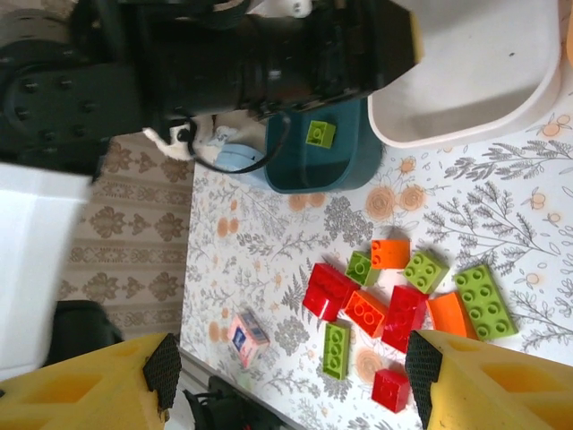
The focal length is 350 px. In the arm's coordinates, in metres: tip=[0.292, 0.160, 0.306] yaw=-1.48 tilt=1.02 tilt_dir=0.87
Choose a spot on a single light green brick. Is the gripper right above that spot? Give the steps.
Single light green brick: pixel (321, 133)
Going straight down, the gripper lands at: (560, 302)
Gap right in the image ≈ -0.226 m
Gap up in the image ≈ 0.220 m
Image right, in the arm's axes = (cos(yaw), sin(yaw)) = (cos(-1.48), sin(-1.48)) = (0.091, -0.996)
Image up, in the arm's axes = (-sin(yaw), cos(yaw)) = (0.996, 0.091)
Move = gap right * image right + gap up * image up = -0.226 * (0.091, -0.996) + 0.220 * (0.996, 0.091) = (0.199, 0.245) m
Target = tip + move = (0.292, 0.160) + (0.199, 0.245) = (0.491, 0.405) m
Length of the move = sqrt(0.199^2 + 0.245^2) = 0.316 m
Lined up (within 0.02 m)? 0.316 >= 0.02, so no
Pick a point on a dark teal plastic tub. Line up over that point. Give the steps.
Dark teal plastic tub: pixel (358, 165)
Going straight down, the gripper lands at: (560, 302)
Gap right in the image ≈ -0.148 m
Gap up in the image ≈ 0.147 m
Image right, in the arm's axes = (cos(yaw), sin(yaw)) = (cos(-1.48), sin(-1.48)) = (0.091, -0.996)
Image up, in the arm's axes = (-sin(yaw), cos(yaw)) = (0.996, 0.091)
Move = gap right * image right + gap up * image up = -0.148 * (0.091, -0.996) + 0.147 * (0.996, 0.091) = (0.133, 0.161) m
Target = tip + move = (0.292, 0.160) + (0.133, 0.161) = (0.425, 0.321) m
Length of the move = sqrt(0.133^2 + 0.161^2) = 0.209 m
Lined up already (within 0.02 m)? 0.209 >= 0.02, so no
